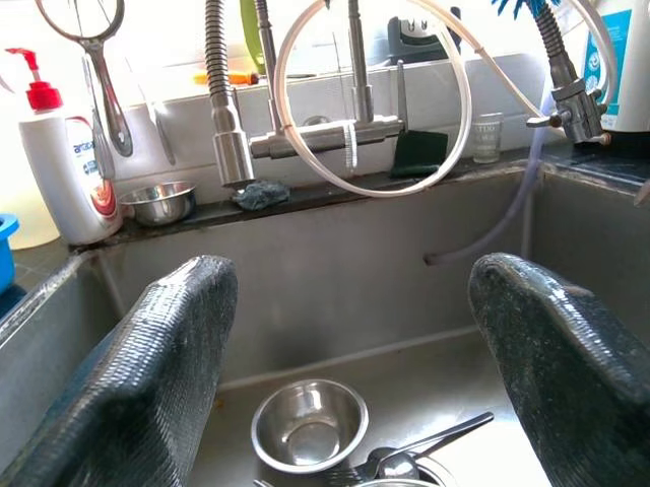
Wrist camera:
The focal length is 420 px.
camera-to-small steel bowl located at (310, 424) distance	44.5 cm.
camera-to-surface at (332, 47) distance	48.7 cm.
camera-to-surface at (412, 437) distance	42.3 cm.
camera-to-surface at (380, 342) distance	54.7 cm.
